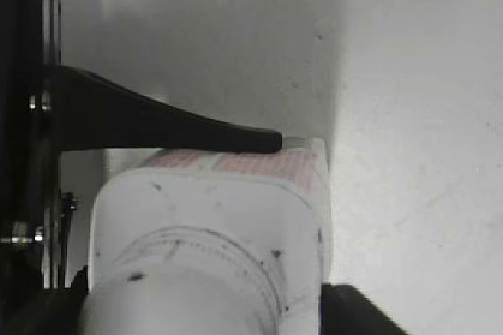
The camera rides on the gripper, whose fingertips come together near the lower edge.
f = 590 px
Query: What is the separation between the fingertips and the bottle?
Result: 1.8 cm
